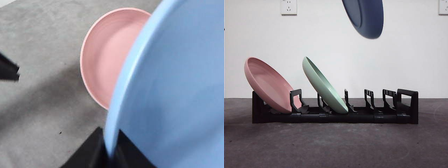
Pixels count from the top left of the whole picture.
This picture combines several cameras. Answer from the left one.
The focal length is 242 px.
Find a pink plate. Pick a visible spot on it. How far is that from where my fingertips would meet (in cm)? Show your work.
Where the fingertips would meet: at (108, 135), depth ~ 12.3 cm
Pink plate: at (111, 53), depth ~ 47.1 cm
Forward = object depth - fingertip depth = 47.1 - 12.3 = 34.8 cm
Right of the fingertips ~ 0.8 cm
Down from the fingertips ~ -7.5 cm
Straight-line distance = sqrt(forward**2 + right**2 + down**2) = sqrt(34.8**2 + 0.8**2 + (-7.5)**2) = 35.6 cm
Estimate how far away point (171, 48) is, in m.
0.13
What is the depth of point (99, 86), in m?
0.45
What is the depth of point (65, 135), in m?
0.47
